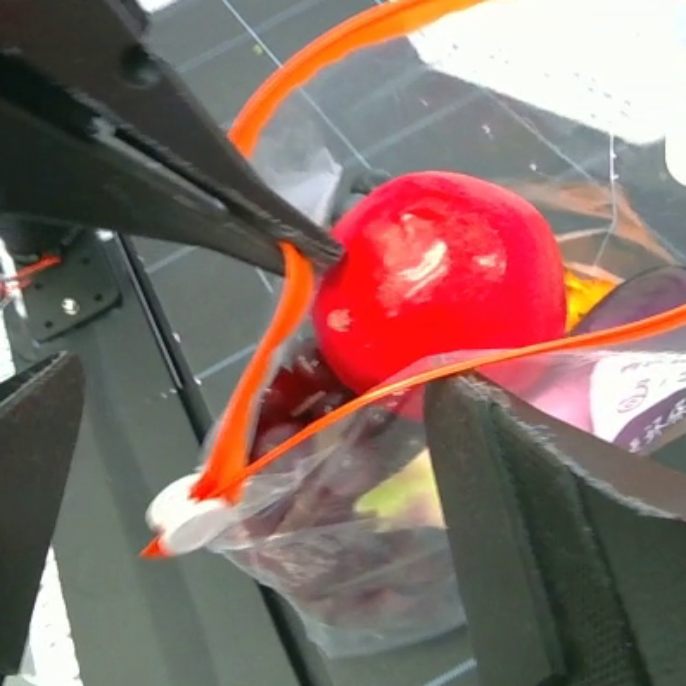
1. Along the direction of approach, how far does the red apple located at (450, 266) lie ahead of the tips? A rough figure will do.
Approximately 3 cm.
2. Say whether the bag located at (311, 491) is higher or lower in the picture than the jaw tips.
The bag located at (311, 491) is lower in the picture.
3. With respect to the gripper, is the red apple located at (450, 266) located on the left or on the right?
Right, no doubt.
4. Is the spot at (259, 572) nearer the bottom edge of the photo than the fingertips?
Yes.
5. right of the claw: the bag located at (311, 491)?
yes
